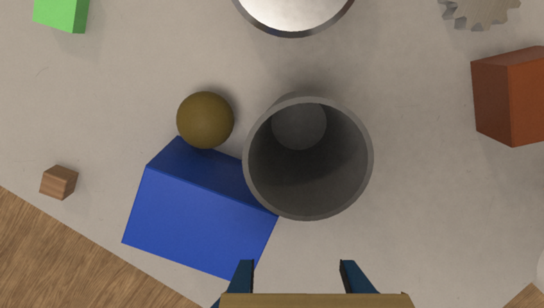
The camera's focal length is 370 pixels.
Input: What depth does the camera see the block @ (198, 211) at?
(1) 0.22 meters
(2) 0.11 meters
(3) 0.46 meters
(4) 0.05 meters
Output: 1
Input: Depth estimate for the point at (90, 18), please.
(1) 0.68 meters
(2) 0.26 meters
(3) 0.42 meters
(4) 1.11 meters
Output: 2
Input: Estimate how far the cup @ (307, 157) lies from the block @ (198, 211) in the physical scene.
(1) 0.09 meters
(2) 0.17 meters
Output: 1
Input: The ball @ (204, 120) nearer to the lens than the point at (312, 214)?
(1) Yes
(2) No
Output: 2
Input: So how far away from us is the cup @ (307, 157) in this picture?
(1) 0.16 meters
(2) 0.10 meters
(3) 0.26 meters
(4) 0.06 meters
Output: 3
